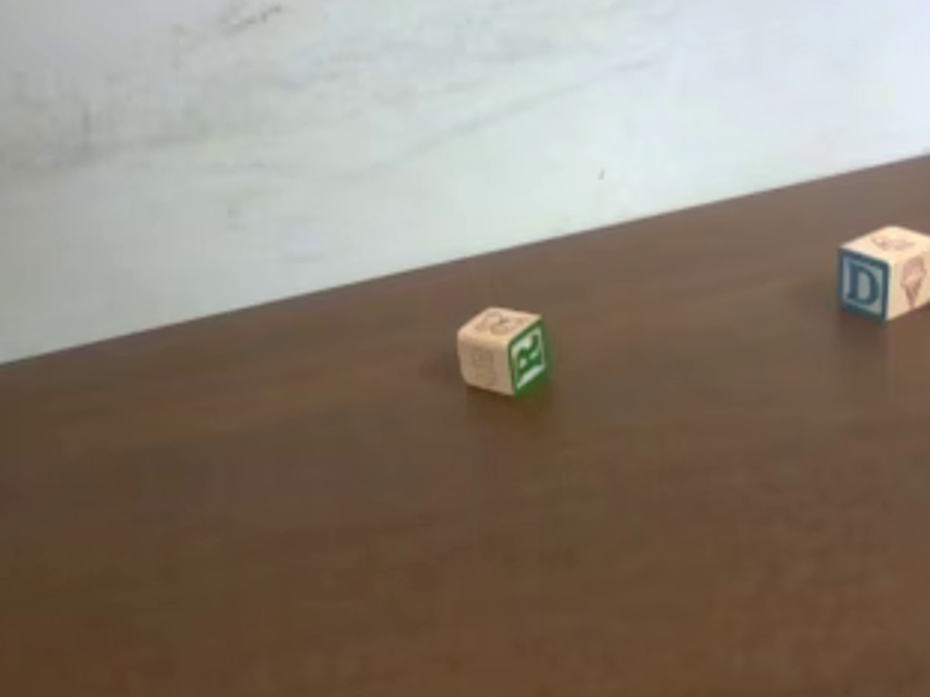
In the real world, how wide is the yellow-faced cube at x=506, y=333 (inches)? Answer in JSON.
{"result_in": 1.7}

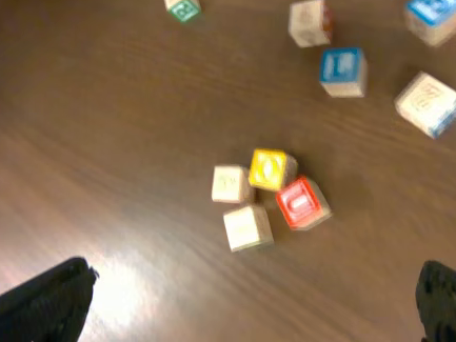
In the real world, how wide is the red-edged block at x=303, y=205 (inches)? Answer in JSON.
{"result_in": 1.4}

